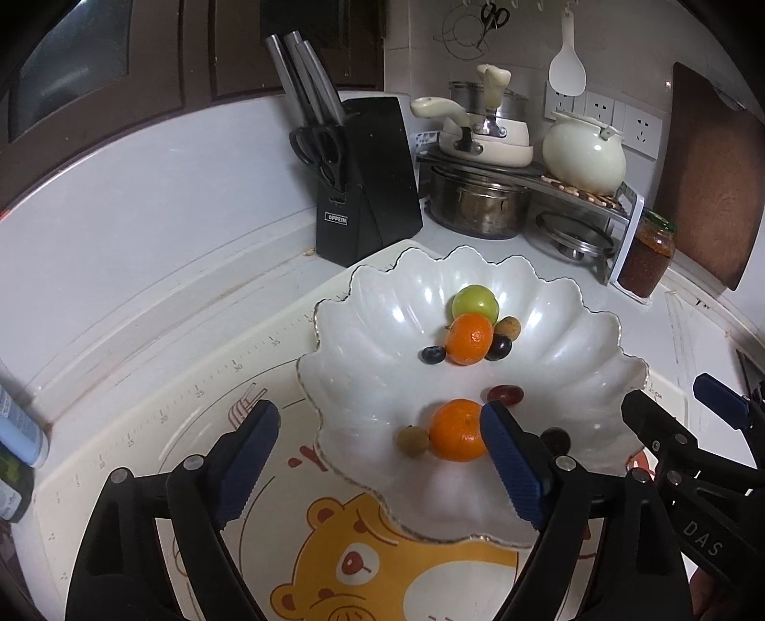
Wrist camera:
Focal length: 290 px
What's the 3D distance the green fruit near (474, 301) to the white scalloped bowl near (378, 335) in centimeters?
9.7
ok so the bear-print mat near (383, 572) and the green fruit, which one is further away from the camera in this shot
green fruit
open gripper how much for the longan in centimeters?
2.3
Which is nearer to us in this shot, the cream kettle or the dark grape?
dark grape
